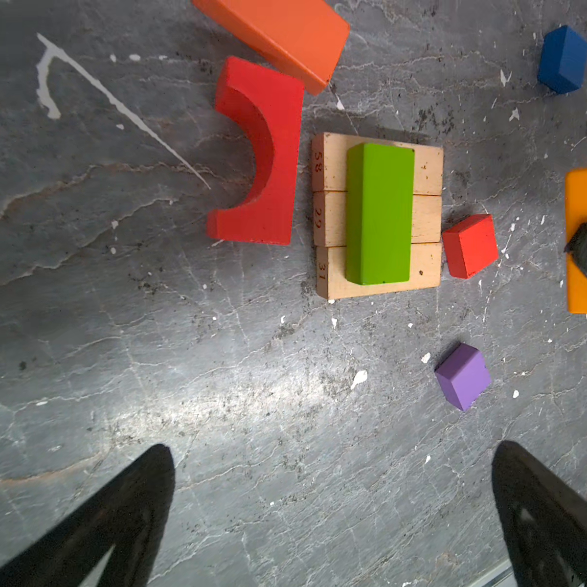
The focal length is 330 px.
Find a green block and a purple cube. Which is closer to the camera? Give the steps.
Green block: at (378, 213), depth: about 15.2 cm
Purple cube: at (463, 375), depth: about 21.6 cm
Depths: 15.2 < 21.6
Closer: green block
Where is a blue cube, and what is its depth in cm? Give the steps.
Location: (563, 60)
Opposite edges: (540, 56), (585, 63)
Apparent size = sqrt((585 - 540)^2 + (63 - 56)^2) = 46 px
Real size: about 3.3 cm
Distance from the camera = focal length * real size / apparent size = 330 * 3.3 / 46 = 23.7 cm
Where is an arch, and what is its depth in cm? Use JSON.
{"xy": [267, 152], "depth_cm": 13.2}
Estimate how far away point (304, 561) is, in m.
0.195
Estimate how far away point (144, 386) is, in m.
0.143
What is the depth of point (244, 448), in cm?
16.8
